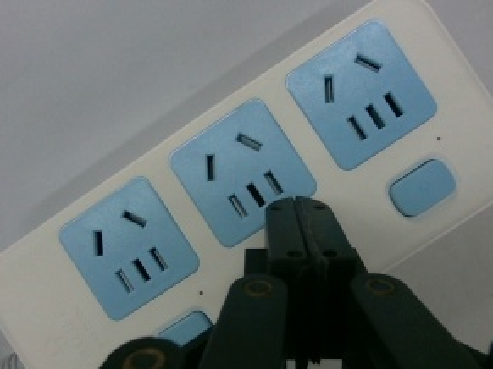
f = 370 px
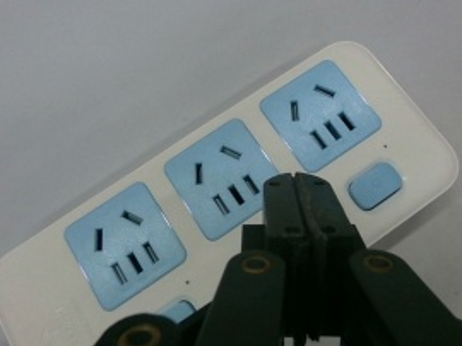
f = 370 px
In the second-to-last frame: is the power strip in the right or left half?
right
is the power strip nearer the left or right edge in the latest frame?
left
